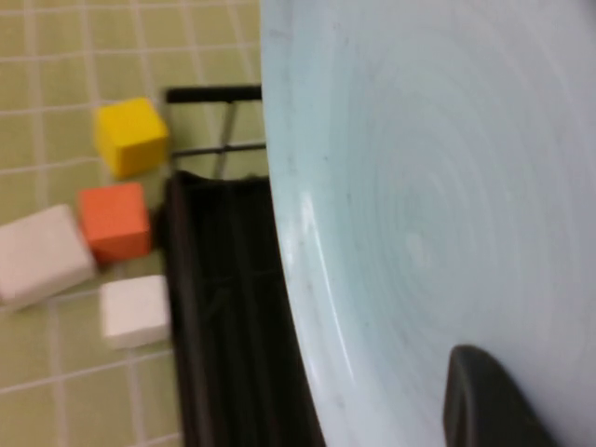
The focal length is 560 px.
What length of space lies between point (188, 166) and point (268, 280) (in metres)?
0.108

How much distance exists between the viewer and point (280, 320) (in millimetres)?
351

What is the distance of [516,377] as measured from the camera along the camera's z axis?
0.107 meters

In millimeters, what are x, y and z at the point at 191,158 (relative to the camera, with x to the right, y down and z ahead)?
(-76, -56, 408)

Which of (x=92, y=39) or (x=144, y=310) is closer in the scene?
(x=144, y=310)

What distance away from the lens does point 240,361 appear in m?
0.333

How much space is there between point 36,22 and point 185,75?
0.119 meters

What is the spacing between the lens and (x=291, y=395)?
332 mm

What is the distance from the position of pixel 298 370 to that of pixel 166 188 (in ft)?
0.457

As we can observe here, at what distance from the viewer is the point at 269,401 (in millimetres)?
328

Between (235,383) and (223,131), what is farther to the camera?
(223,131)

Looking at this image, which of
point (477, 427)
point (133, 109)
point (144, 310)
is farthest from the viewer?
point (133, 109)

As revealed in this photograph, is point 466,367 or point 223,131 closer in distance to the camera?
point 466,367

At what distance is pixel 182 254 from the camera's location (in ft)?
1.113

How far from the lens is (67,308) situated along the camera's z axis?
13.46 inches

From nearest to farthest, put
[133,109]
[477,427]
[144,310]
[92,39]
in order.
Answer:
[477,427], [144,310], [133,109], [92,39]

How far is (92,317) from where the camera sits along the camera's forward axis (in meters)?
0.344

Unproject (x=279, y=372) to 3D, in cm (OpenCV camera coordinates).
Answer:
(-1.0, 8.2, 33.6)

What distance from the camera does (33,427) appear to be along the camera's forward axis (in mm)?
311

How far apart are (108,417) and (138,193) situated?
133 millimetres

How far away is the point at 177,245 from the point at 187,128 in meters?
0.115

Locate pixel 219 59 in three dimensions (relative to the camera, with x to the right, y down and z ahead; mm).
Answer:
(-62, -142, 456)

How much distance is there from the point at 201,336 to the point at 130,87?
210mm
